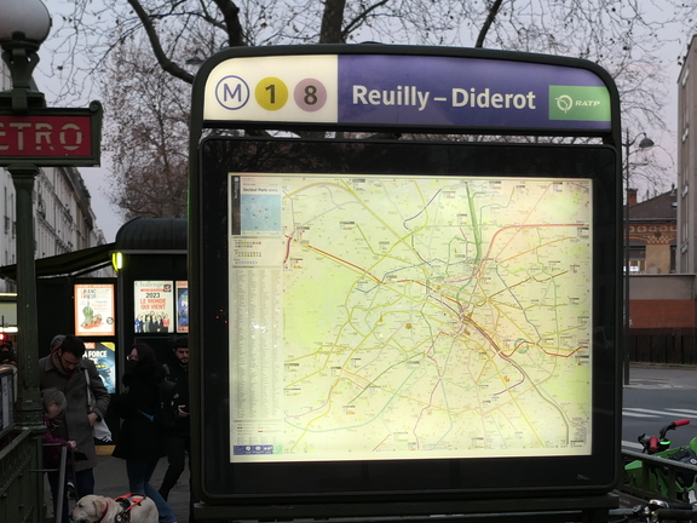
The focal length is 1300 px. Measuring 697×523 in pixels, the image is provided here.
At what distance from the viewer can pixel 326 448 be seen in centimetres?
458

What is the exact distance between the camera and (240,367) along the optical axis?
454cm

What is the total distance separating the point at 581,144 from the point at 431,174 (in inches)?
22.4

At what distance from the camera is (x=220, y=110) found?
4524 millimetres

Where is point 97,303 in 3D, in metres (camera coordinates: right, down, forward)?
(-4.35, 0.74, 22.62)

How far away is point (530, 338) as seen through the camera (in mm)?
4768

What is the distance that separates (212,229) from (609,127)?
1513 mm

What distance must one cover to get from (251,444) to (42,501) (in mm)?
5739

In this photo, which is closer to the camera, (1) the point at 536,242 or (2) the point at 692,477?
(1) the point at 536,242

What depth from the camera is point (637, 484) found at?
711 centimetres

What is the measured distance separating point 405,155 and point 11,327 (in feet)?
168

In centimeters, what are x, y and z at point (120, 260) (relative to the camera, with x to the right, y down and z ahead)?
(-350, 0, 2007)

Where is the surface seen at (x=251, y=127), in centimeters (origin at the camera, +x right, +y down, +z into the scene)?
(-34, -46, 455)

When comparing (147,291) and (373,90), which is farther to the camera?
(147,291)

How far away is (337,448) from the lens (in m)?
4.59

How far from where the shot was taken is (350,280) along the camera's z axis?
15.2ft

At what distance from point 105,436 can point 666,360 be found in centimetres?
5505

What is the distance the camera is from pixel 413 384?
468cm

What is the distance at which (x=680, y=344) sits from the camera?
206 ft

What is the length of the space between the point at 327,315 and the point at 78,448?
22.8ft

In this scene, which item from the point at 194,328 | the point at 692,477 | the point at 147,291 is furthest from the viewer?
the point at 147,291

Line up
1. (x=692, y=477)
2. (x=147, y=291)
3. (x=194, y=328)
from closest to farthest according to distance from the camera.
1. (x=194, y=328)
2. (x=692, y=477)
3. (x=147, y=291)
